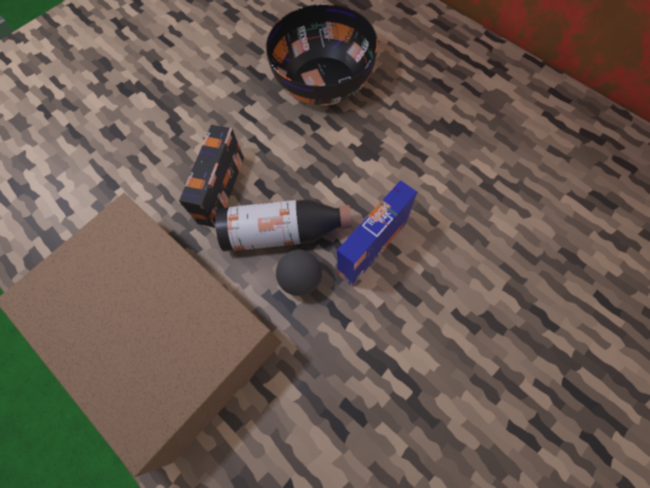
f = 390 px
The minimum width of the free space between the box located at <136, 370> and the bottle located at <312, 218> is 3 cm.
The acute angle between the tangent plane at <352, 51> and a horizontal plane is 49°.
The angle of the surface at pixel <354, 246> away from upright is 90°.
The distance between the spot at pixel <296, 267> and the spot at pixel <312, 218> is 7 cm.
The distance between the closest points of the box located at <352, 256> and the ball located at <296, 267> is 2 cm.
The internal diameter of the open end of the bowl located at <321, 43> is 16 cm.
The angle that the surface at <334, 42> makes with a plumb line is 39°.
